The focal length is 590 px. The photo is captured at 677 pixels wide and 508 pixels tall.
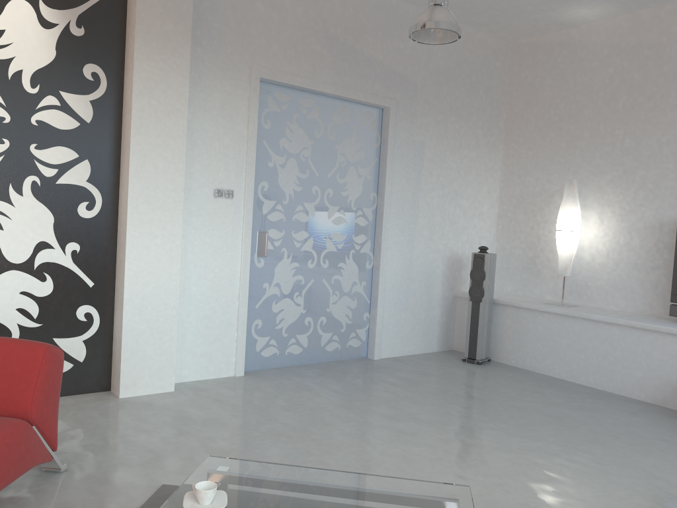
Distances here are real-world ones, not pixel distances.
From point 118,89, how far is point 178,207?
0.92m

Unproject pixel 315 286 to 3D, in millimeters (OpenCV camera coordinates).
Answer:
(-217, 296, 5418)

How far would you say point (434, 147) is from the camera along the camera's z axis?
6092 mm

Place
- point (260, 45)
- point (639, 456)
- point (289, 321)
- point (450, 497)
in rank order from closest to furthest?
point (450, 497), point (639, 456), point (260, 45), point (289, 321)

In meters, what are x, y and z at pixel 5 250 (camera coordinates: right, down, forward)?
(-2.15, -0.02, 3.79)

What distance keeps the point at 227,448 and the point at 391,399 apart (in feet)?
5.11

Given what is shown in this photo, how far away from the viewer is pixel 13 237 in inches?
150

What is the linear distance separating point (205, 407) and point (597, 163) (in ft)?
14.5

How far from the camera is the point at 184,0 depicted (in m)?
4.18

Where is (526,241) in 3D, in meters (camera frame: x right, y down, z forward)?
(2.08, -0.14, 6.49)

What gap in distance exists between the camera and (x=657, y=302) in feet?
17.6

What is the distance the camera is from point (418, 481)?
7.77 ft

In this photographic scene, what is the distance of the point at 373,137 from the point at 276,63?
1.27 meters

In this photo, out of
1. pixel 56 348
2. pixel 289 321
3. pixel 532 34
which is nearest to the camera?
pixel 56 348

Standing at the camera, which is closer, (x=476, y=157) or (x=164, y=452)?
(x=164, y=452)

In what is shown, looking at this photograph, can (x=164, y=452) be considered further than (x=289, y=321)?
No

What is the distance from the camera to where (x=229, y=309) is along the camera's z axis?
4.80m

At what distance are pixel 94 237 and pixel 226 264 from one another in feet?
3.43

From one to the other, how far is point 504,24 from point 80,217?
4610 millimetres

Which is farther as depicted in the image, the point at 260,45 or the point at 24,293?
the point at 260,45

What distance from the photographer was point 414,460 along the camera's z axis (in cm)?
332

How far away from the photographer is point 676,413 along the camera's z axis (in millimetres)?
4571

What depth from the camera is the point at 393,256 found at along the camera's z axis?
5862 millimetres
